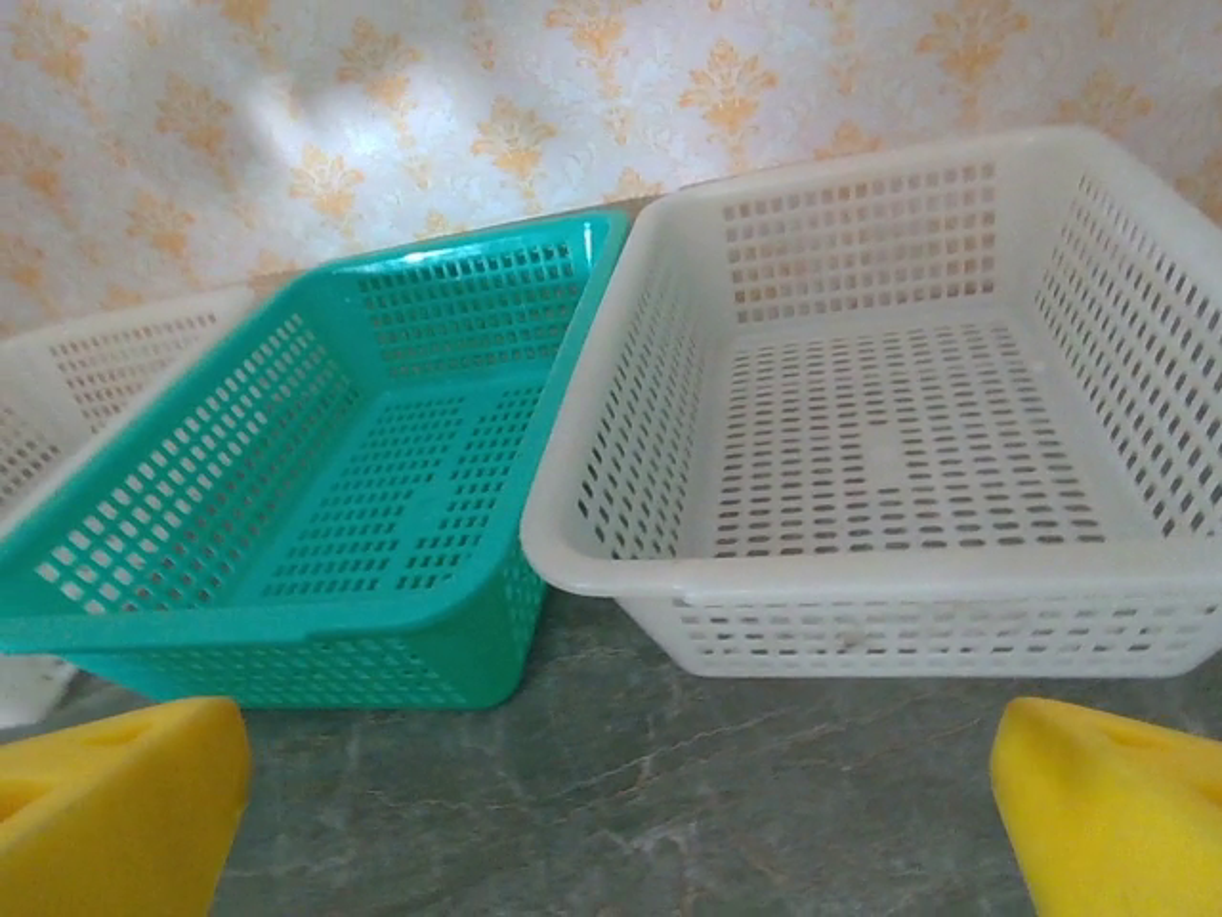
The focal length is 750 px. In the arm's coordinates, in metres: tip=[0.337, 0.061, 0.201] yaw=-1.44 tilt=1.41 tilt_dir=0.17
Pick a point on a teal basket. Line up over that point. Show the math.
Teal basket: pixel (289, 669)
Where the gripper would land: below the image
Gap right in the image ≈ -0.176 m
Gap up in the image ≈ 0.145 m
Image right, in the arm's axes = (cos(yaw), sin(yaw)) = (cos(-1.44), sin(-1.44)) = (0.130, -0.991)
Image up, in the arm's axes = (-sin(yaw), cos(yaw)) = (0.991, 0.130)
Move = gap right * image right + gap up * image up = -0.176 * (0.130, -0.991) + 0.145 * (0.991, 0.130) = (0.121, 0.193) m
Goal = tip + move = (0.337, 0.061) + (0.121, 0.193) = (0.458, 0.254) m
Distance to move = sqrt(0.121^2 + 0.193^2) = 0.228 m
Lined up to begin with (within 0.02 m)? 0.228 >= 0.02, so no
